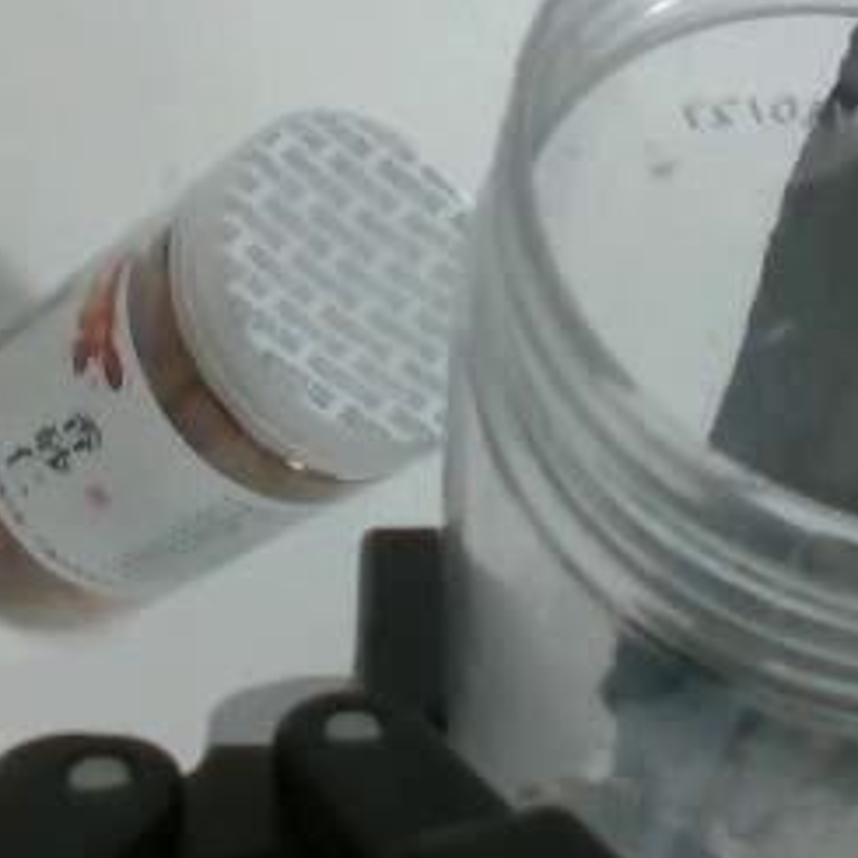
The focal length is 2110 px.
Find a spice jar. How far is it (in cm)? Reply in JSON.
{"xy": [246, 365], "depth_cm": 34.8}
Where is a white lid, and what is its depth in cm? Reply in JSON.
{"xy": [323, 243], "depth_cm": 36.5}
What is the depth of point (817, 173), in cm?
19.0
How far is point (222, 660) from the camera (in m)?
0.46
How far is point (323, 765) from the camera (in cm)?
14.0
